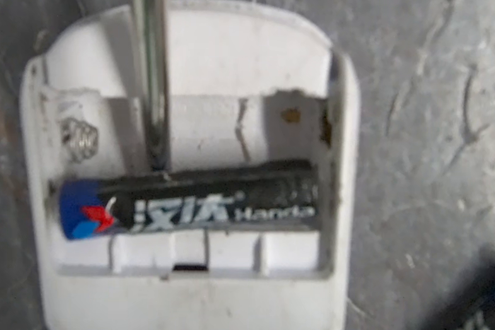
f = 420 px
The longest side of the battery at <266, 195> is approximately 45 mm.
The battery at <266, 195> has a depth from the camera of 73 mm.
